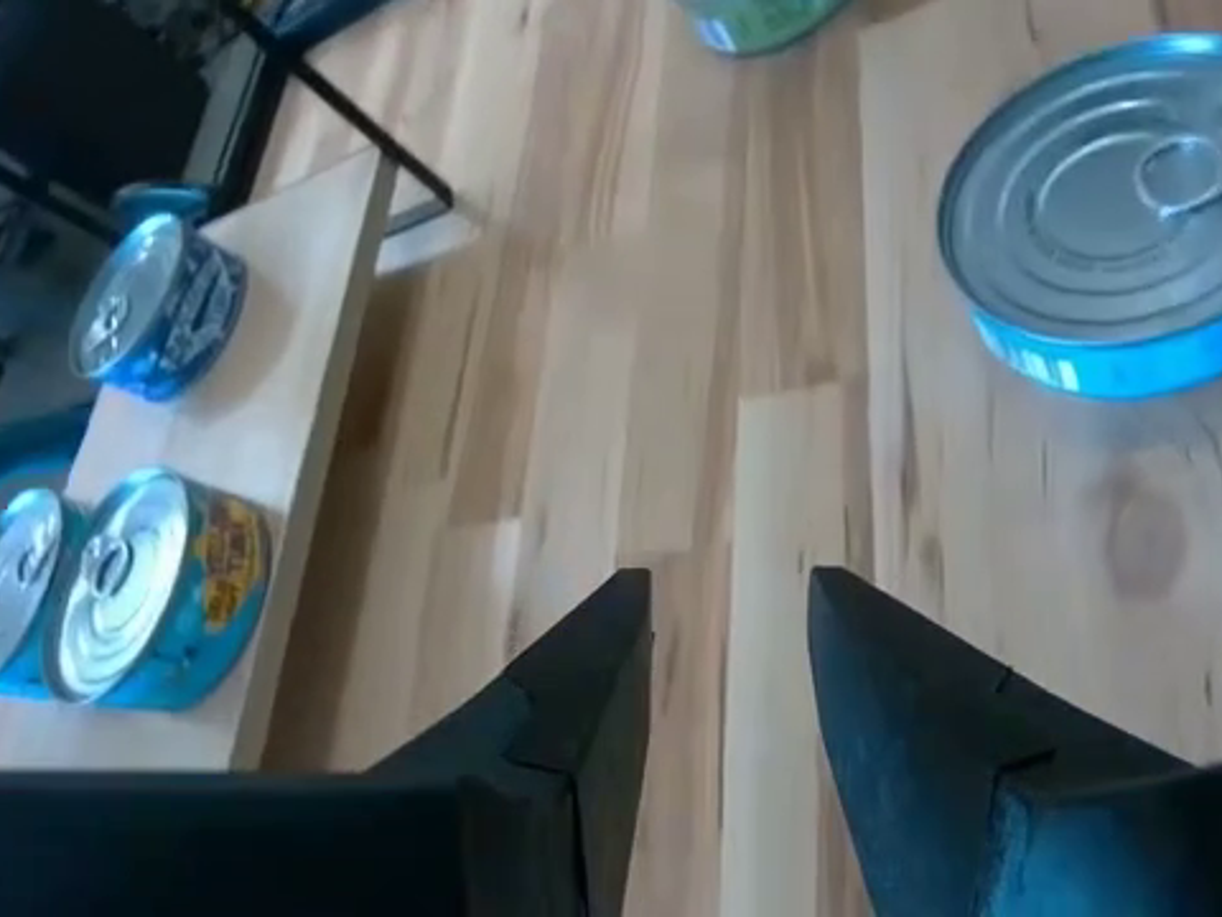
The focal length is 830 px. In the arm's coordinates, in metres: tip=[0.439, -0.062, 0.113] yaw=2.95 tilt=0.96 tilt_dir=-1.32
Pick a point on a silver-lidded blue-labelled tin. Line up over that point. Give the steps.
Silver-lidded blue-labelled tin: at (1144, 189)
Going straight down, the gripper lands at: (967, 740)
Gap right in the image ≈ 0.070 m
Gap up in the image ≈ 0.113 m
Image right, in the arm's axes = (cos(yaw), sin(yaw)) = (cos(2.95), sin(2.95)) = (-0.982, 0.190)
Image up, in the arm's axes = (-sin(yaw), cos(yaw)) = (-0.190, -0.982)
Move = gap right × image right + gap up × image up = 0.070 × (-0.982, 0.190) + 0.113 × (-0.190, -0.982) = (-0.090, -0.098) m
Goal = tip + move = (0.439, -0.062) + (-0.090, -0.098) = (0.349, -0.160) m
Distance to move = √((-0.090)² + (-0.098)²) = 0.133 m
Lined up to begin with (within 0.02 m)? 0.133 ≥ 0.02, so no
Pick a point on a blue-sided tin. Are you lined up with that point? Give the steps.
Blue-sided tin: at (159, 314)
Going straight down, the gripper lands at: (967, 740)
Gap right in the image ≈ -0.291 m
Gap up in the image ≈ 0.193 m
Image right, in the arm's axes = (cos(yaw), sin(yaw)) = (cos(2.95), sin(2.95)) = (-0.982, 0.190)
Image up, in the arm's axes = (-sin(yaw), cos(yaw)) = (-0.190, -0.982)
Move = gap right × image right + gap up × image up = -0.291 × (-0.982, 0.190) + 0.193 × (-0.190, -0.982) = (0.249, -0.245) m
Goal = tip + move = (0.439, -0.062) + (0.249, -0.245) = (0.688, -0.307) m
Distance to move = √(0.249² + (-0.245)²) = 0.349 m
Lined up (within 0.02 m)? 0.349 ≥ 0.02, so no
